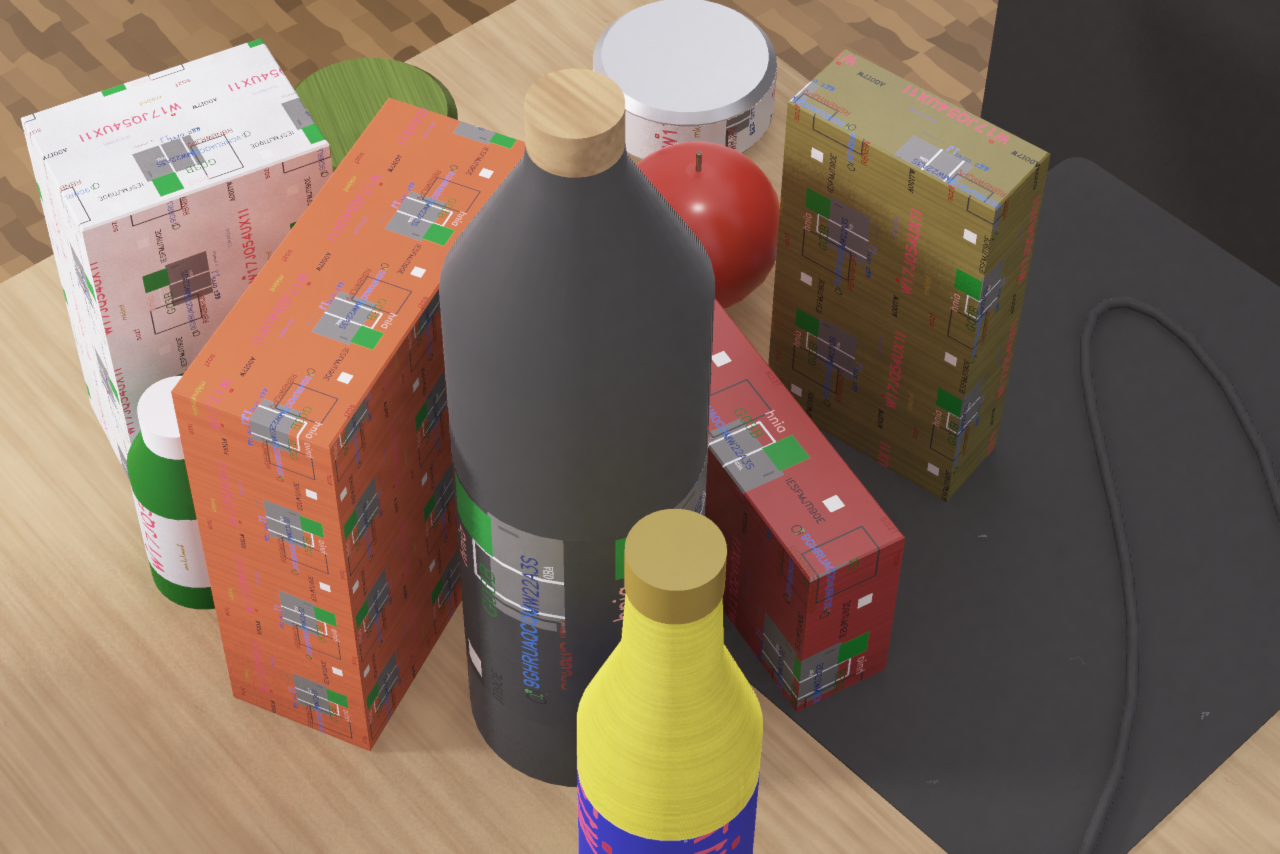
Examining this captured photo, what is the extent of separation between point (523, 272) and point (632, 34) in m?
0.43

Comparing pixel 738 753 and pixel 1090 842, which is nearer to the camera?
pixel 738 753

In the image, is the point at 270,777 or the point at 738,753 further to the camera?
the point at 270,777

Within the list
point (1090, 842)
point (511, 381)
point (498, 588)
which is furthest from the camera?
point (1090, 842)

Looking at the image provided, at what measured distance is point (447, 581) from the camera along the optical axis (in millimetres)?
990

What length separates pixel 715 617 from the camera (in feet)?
2.49

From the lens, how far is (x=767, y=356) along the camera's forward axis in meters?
1.10

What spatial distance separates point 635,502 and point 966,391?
210mm

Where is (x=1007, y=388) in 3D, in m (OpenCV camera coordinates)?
(0.157, -0.016, 1.088)

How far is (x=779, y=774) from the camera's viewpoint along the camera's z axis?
3.170 ft

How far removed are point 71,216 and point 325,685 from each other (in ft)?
0.64

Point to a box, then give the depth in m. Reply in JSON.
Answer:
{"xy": [340, 433], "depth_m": 0.833}

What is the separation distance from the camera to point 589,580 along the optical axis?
2.819 feet

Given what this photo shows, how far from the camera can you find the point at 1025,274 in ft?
3.22

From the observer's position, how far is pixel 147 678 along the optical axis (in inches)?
39.02

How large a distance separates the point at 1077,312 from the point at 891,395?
13.4 cm

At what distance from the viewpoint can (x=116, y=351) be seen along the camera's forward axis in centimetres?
96.4

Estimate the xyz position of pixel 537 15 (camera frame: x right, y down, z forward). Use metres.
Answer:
(-0.050, -0.200, 1.239)
